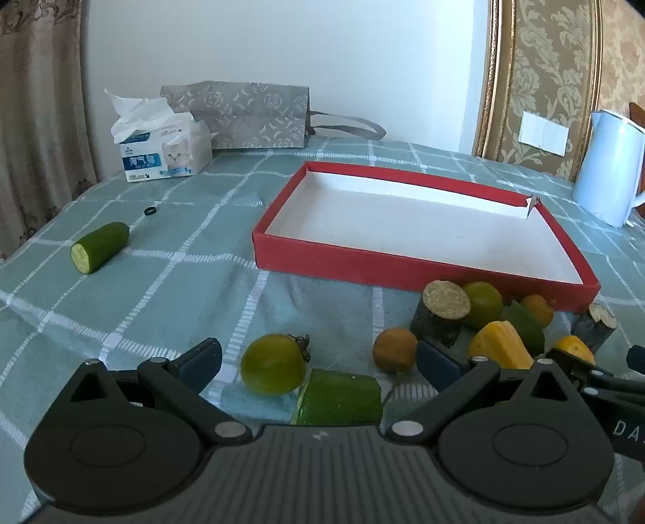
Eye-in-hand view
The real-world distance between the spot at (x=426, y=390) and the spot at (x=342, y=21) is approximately 83.2 cm.
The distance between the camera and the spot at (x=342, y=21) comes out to 58.9 cm.
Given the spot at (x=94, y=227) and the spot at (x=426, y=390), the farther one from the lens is the spot at (x=94, y=227).
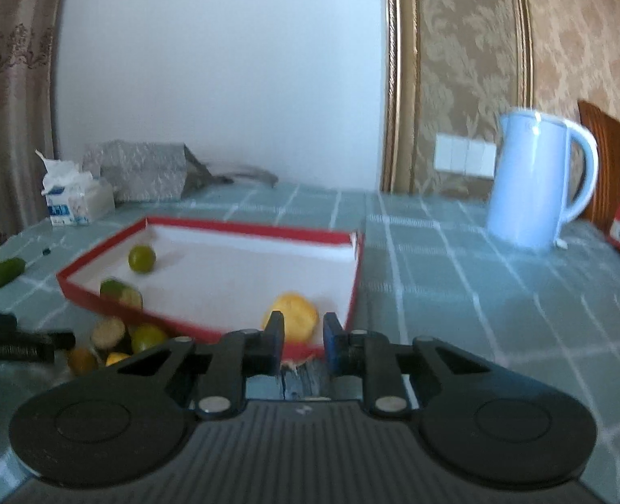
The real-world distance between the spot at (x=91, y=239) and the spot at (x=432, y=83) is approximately 79.3 cm.
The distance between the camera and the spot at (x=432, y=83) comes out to 60.2 cm.
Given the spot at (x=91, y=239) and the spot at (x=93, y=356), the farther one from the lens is the spot at (x=91, y=239).
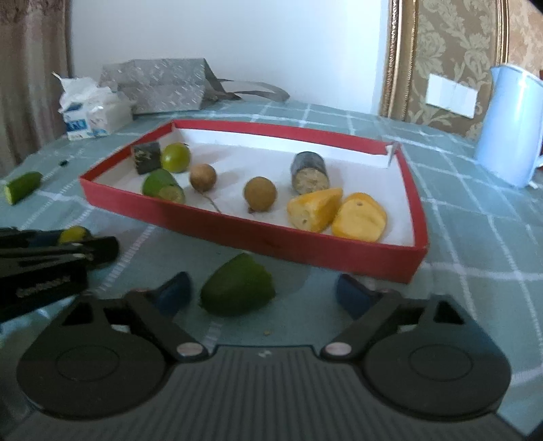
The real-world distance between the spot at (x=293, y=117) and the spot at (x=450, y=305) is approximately 45.4 cm.
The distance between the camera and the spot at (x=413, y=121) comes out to 59.1 cm.
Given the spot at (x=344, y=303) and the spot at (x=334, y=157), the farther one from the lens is the spot at (x=334, y=157).
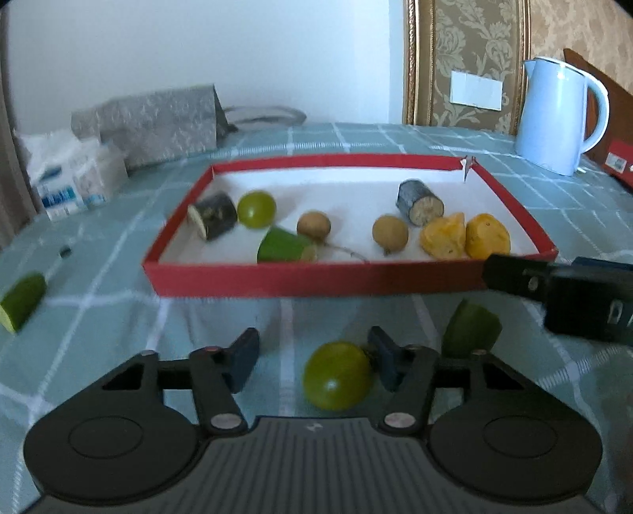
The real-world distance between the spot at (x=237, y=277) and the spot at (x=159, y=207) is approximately 20.3 cm.
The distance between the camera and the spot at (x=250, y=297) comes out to 20.1 cm.
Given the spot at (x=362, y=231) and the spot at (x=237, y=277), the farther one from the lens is the spot at (x=362, y=231).
